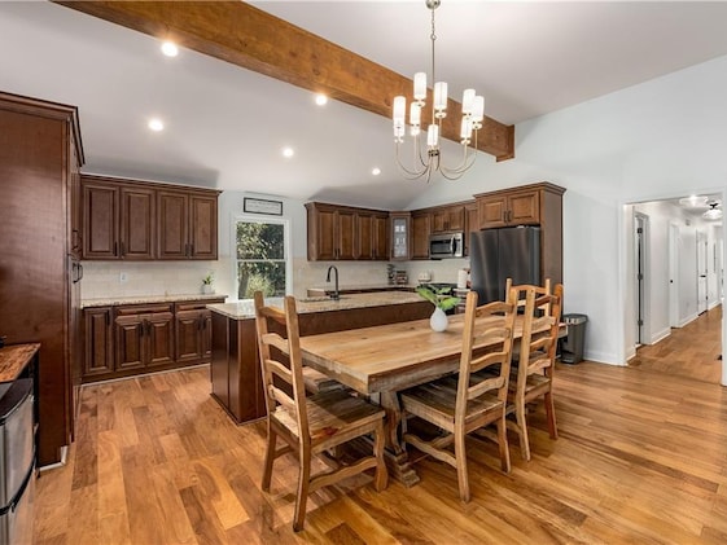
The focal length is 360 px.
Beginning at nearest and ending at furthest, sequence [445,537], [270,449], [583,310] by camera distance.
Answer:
[445,537], [270,449], [583,310]

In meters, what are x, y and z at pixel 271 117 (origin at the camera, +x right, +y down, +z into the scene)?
(-1.02, -1.73, 4.05)

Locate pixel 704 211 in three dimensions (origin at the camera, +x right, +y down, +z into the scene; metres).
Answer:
(6.68, -1.19, 6.91)

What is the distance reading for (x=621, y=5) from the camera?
8.64 ft

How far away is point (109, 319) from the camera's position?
3980 millimetres

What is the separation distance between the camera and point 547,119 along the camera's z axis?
4.70 m

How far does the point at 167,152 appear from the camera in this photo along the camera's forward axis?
4245 millimetres

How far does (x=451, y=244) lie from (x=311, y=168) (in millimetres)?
2513

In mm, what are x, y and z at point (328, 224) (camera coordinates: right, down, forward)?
(-579, -800, 6063)

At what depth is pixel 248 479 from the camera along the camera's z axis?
2132mm

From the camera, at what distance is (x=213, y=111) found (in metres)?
3.80

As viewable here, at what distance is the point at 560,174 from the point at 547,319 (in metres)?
3.03

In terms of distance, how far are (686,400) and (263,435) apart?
11.9 ft

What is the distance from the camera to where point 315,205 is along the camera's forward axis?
5908 millimetres

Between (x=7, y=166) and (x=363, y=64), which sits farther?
(x=363, y=64)

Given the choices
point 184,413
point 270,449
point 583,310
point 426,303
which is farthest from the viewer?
point 583,310

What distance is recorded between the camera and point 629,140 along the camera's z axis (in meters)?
4.06

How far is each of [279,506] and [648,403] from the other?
3169 millimetres

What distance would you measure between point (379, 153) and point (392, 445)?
4.11m

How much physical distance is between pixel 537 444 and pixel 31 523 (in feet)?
8.89

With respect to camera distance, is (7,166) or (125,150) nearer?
(7,166)

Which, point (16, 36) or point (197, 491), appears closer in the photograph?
point (197, 491)

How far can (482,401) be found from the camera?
2081 mm
